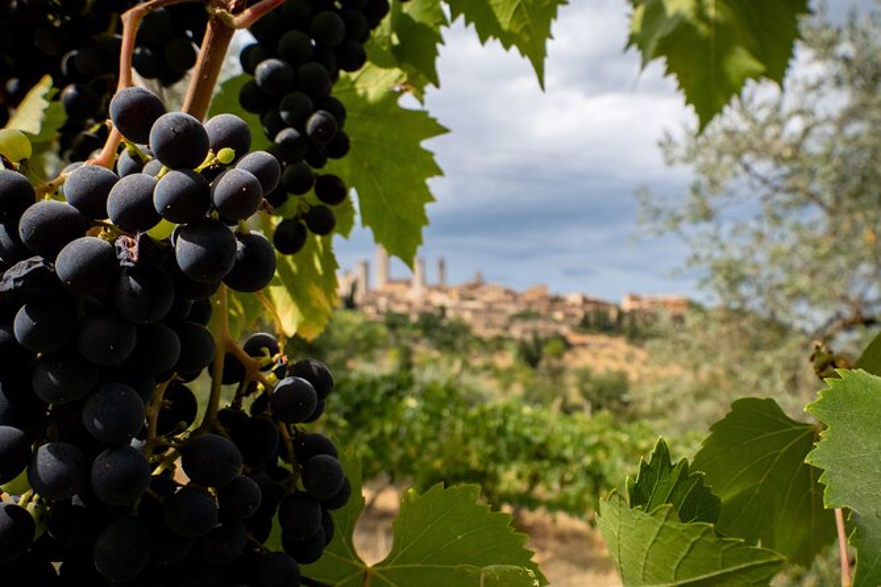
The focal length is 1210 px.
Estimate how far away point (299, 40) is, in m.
0.350
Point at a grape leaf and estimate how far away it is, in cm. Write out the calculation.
Location: (429, 542)
Opposite edges: (303, 566), (530, 550)
Apparent span = sqrt((530 - 303)^2 + (566 - 550)^2) = 228 px
Physical span ≈ 5.8 cm
Depth = focal length * physical span / apparent span = 1210 * 5.8 / 228 = 30.8 cm
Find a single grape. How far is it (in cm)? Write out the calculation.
Location: (50, 227)
Opposite edges: (19, 236), (87, 220)
Apparent span = sqrt((87 - 19)^2 + (236 - 220)^2) = 70 px
Physical span ≈ 1.4 cm
Depth = focal length * physical span / apparent span = 1210 * 1.4 / 70 = 24.2 cm
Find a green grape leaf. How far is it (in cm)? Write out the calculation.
Location: (386, 158)
Opposite edges: (370, 66), (407, 261)
Apparent span = sqrt((407 - 370)^2 + (261 - 66)^2) = 198 px
Physical span ≈ 7.1 cm
Depth = focal length * physical span / apparent span = 1210 * 7.1 / 198 = 43.4 cm
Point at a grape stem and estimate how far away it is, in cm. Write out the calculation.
Location: (219, 357)
Opposite edges: (207, 431), (225, 286)
Apparent span = sqrt((225 - 207)^2 + (431 - 286)^2) = 146 px
Physical span ≈ 3.5 cm
Depth = focal length * physical span / apparent span = 1210 * 3.5 / 146 = 29.0 cm
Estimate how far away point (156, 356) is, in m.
0.250
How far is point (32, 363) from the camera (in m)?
0.250
